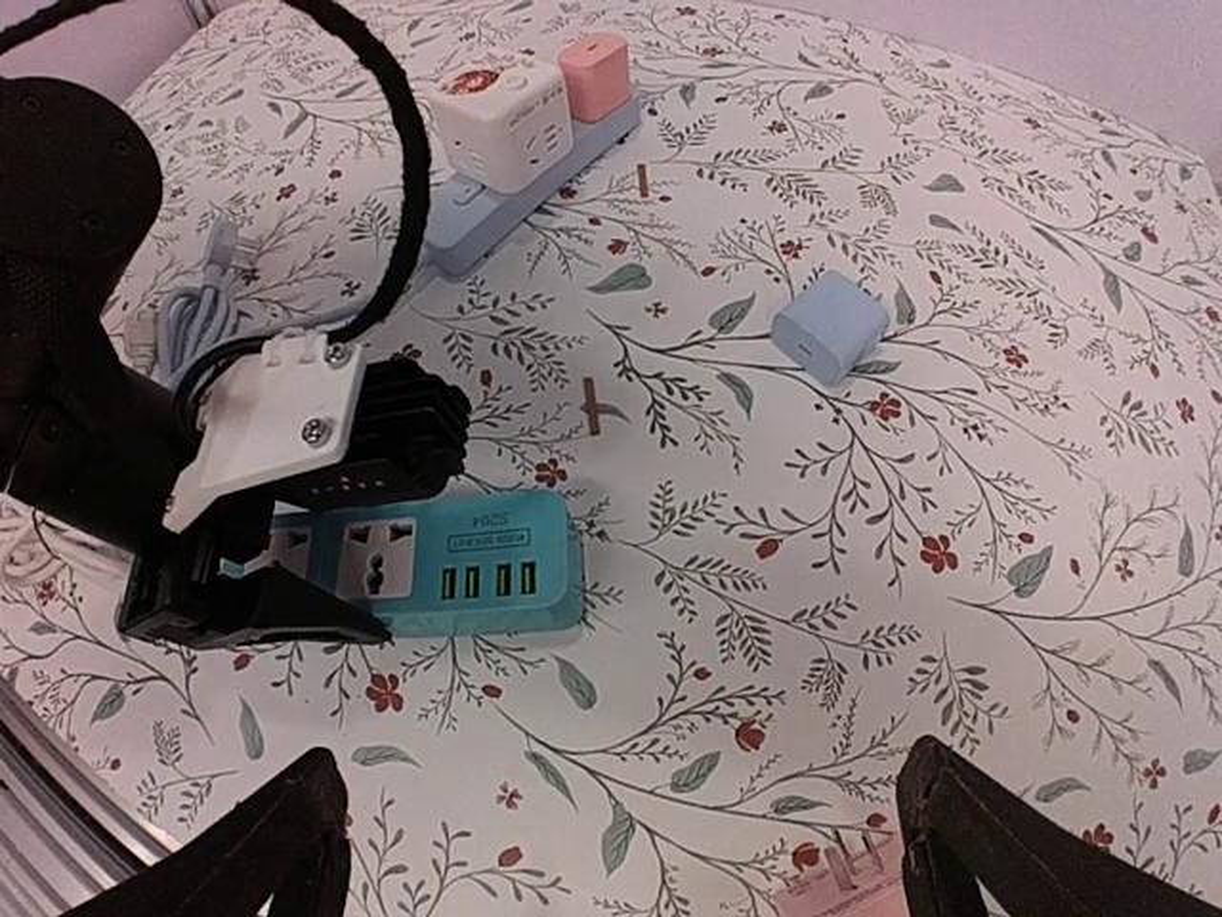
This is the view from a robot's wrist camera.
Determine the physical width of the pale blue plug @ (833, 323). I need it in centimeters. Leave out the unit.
4.0

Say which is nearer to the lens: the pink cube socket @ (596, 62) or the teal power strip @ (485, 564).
teal power strip

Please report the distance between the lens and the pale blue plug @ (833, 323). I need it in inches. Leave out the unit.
11.3

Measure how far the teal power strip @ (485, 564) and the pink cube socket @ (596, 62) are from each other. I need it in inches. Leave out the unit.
11.0

